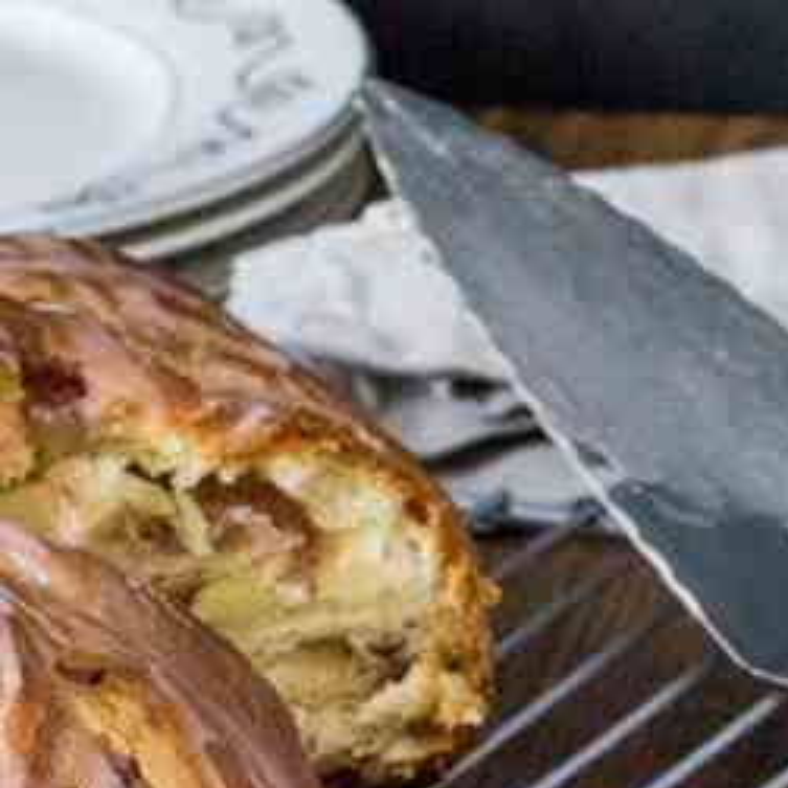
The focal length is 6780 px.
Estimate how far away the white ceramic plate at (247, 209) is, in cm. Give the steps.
Endpoints: (122, 253), (367, 151)
Real span ≈ 4.2 cm
Span in the image = √((367 - 122)² + (253 - 151)²) = 265 px
Distance = focal length × real span / span in the image = 6780 × 4.2 / 265 = 107.5 cm
